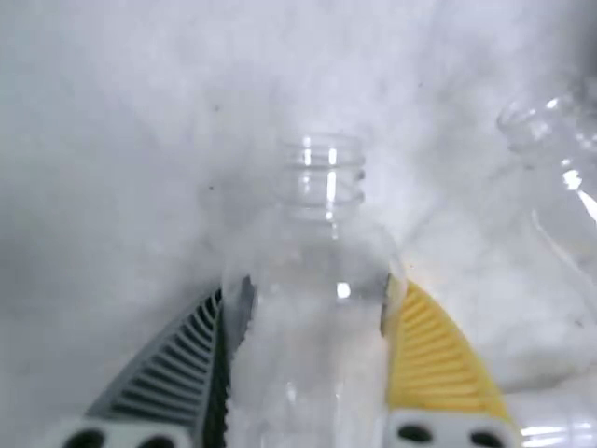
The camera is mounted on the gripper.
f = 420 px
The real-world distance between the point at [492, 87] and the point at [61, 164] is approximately 0.113 m.
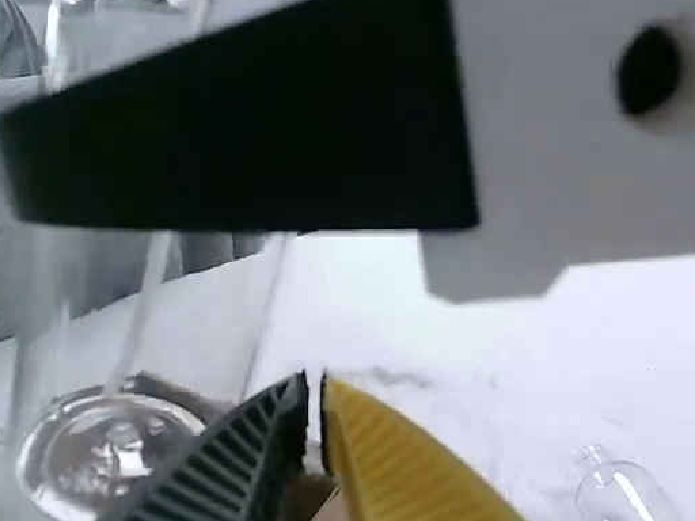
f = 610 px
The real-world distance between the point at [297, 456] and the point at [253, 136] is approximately 0.072 m.
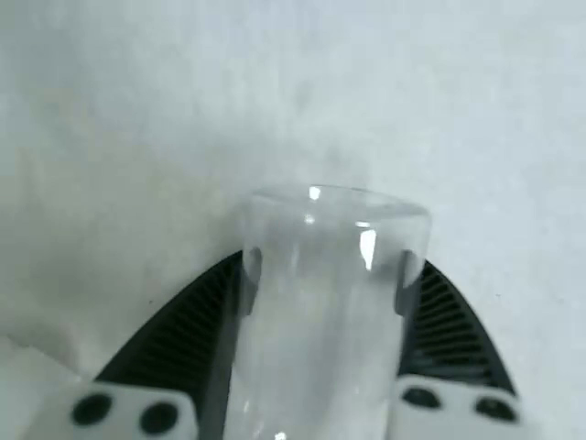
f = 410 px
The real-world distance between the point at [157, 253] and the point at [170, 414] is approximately 0.087 m.
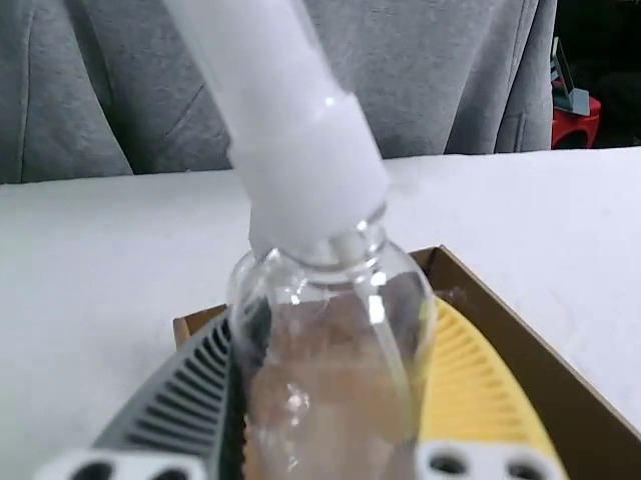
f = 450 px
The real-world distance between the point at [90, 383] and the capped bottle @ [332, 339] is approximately 0.215 m.
